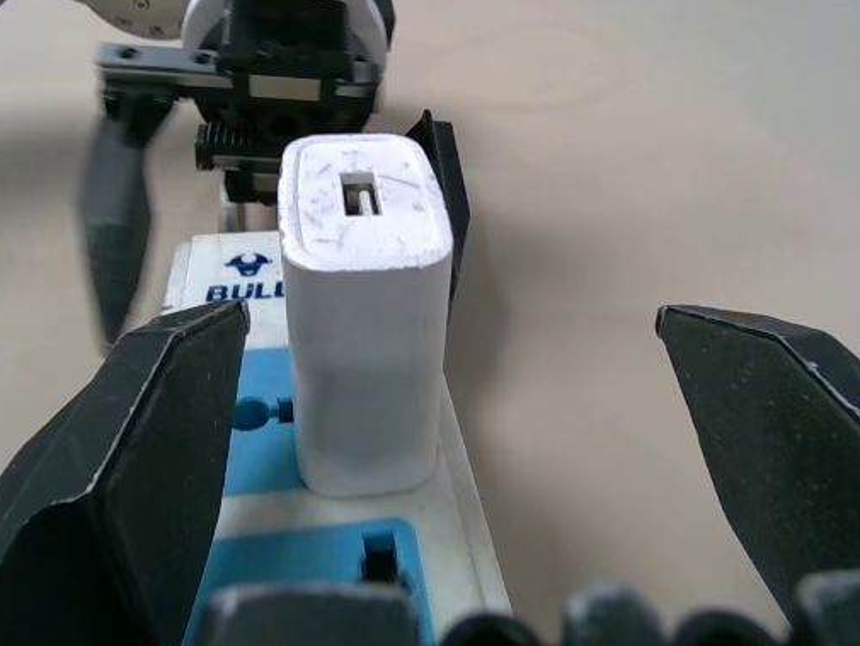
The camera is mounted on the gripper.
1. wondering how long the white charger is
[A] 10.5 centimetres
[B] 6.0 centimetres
B
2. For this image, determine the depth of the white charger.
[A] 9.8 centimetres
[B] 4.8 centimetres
A
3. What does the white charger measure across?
2.3 centimetres.
